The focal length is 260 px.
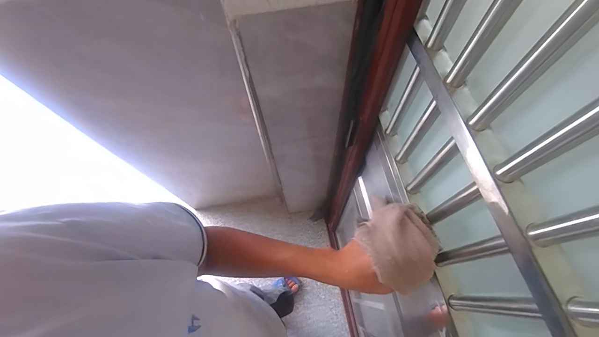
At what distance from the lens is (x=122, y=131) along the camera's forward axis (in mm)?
790

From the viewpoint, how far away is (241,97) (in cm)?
77.7

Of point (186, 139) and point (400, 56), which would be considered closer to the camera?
point (400, 56)

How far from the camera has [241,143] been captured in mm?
950

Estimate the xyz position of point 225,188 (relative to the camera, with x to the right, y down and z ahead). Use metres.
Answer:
(-0.352, 0.094, 1.242)

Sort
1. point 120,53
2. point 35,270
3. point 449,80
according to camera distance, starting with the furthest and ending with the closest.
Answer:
1. point 120,53
2. point 449,80
3. point 35,270

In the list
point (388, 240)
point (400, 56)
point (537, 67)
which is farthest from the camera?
point (400, 56)

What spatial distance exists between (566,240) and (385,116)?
1.107 feet

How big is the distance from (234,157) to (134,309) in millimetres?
827

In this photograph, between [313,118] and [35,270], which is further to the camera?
[313,118]

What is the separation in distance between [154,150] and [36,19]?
1.638 feet

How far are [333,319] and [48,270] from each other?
50.87 inches

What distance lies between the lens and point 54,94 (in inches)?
24.50

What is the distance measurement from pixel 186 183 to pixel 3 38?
0.736 m

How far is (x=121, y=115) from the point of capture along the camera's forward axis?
0.725m

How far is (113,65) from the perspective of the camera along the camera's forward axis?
0.582 meters

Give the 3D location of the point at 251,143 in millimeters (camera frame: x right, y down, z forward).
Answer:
(-176, -92, 961)

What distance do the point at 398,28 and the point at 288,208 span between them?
117.2 cm

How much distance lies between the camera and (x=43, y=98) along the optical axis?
2.136 feet

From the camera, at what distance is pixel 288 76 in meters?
0.523

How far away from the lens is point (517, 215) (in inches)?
9.17

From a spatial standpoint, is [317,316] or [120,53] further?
[317,316]

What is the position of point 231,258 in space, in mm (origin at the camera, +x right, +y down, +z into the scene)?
(-102, 134, 391)
